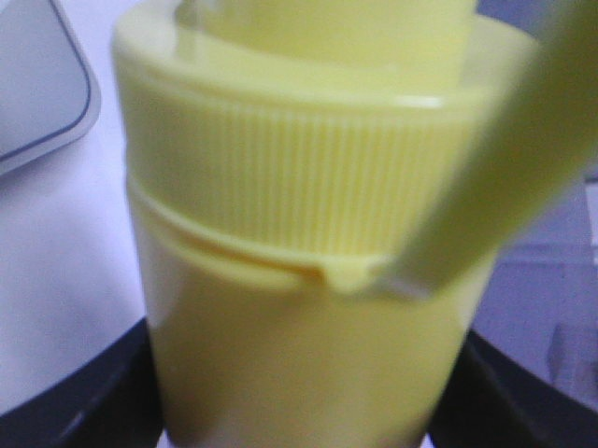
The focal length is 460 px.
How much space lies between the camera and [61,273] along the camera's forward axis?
221mm

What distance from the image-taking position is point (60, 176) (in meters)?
0.222

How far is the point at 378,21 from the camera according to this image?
0.224 ft

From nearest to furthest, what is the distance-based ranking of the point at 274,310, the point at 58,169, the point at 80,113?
the point at 274,310, the point at 80,113, the point at 58,169

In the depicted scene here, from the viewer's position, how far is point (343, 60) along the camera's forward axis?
0.061 meters

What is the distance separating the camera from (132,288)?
9.89 inches

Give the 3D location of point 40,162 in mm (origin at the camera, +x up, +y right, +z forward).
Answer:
(23, -119, 216)

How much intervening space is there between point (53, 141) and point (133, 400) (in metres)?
0.147

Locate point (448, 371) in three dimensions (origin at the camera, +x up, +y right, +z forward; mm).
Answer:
(-26, 25, 76)

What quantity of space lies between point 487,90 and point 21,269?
21.3 cm

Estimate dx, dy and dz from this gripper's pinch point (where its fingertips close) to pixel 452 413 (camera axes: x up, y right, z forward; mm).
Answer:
(1, 21, -45)

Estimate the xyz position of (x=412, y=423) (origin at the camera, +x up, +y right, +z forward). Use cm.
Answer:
(-3.2, 1.8, 7.0)

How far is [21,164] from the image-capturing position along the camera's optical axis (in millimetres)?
177

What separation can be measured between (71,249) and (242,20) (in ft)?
0.650

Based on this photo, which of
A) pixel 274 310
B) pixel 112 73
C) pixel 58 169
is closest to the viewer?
pixel 274 310

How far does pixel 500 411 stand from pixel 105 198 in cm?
21.9

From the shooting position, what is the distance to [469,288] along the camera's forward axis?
78 millimetres

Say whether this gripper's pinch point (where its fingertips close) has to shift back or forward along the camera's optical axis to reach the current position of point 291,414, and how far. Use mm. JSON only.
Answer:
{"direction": "back", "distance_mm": 50}

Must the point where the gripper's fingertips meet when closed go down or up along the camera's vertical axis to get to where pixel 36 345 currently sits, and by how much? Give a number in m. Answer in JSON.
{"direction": "down", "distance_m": 0.028}

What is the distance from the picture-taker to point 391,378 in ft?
0.215

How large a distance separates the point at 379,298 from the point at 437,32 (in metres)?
0.052

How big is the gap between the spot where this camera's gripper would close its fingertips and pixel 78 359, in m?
0.158

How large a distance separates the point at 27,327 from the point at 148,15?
0.154 m

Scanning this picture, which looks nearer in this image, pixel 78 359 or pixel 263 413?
pixel 263 413

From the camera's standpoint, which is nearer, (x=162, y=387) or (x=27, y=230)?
(x=162, y=387)

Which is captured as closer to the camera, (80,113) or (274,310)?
(274,310)

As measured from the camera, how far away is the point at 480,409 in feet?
0.226
